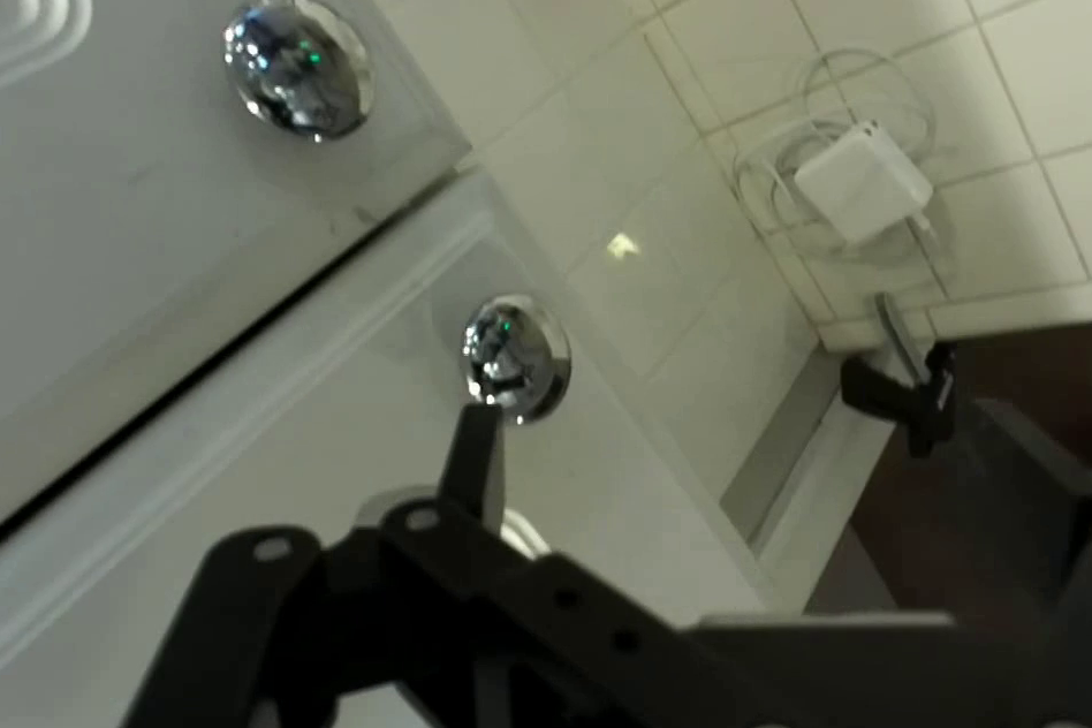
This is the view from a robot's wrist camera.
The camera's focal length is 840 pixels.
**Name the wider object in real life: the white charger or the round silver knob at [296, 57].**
the white charger

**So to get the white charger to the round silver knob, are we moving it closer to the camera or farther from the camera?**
closer

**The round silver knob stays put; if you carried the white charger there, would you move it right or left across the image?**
left

